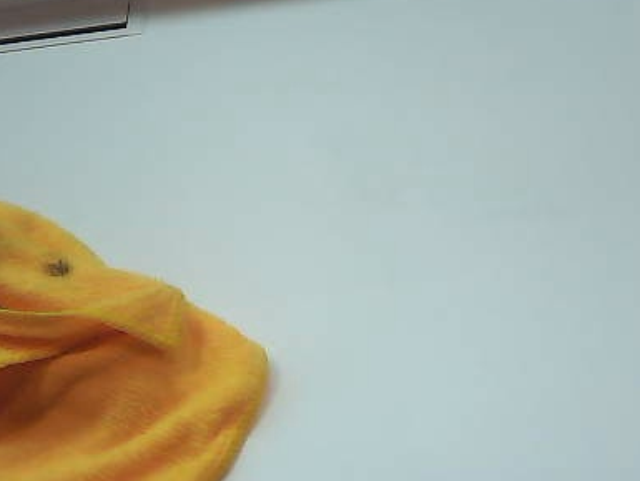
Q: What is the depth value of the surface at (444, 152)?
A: around 414 mm
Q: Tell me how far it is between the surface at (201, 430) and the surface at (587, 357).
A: around 144 mm
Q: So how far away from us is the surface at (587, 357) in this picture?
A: around 283 mm
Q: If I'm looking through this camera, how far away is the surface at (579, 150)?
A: around 405 mm
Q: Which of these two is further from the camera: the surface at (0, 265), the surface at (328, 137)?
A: the surface at (328, 137)
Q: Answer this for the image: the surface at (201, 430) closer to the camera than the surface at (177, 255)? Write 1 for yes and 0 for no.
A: 1
